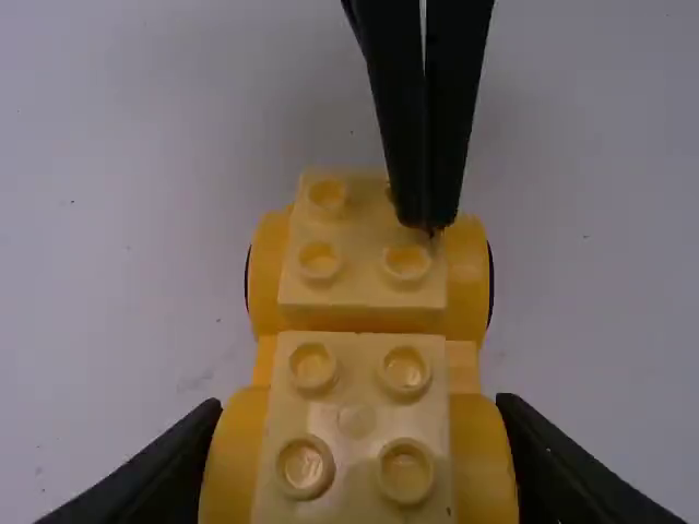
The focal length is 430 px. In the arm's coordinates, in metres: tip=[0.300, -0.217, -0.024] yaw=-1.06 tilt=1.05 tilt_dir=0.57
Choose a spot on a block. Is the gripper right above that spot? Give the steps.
Block: pixel (355, 452)
Where the gripper would land: (361, 420)
Offset right in the picture ≈ 0.001 m
Offset up in the picture ≈ -0.010 m
Picture right, in the arm's axes = (cos(yaw), sin(yaw)) = (cos(-1.06), sin(-1.06)) = (0.489, -0.872)
Picture up, in the arm's axes = (-sin(yaw), cos(yaw)) = (0.872, 0.489)
Move = offset right × picture right + offset up × picture up = 0.001 × (0.489, -0.872) + (-0.010) × (0.872, 0.489) = (-0.008, -0.006) m
Goal = tip + move = (0.300, -0.217) + (-0.008, -0.006) = (0.292, -0.223) m
Length of the move = √((-0.008)² + (-0.006)²) = 0.010 m
Lined up (within 0.02 m)? 0.010 < 0.02, so yes
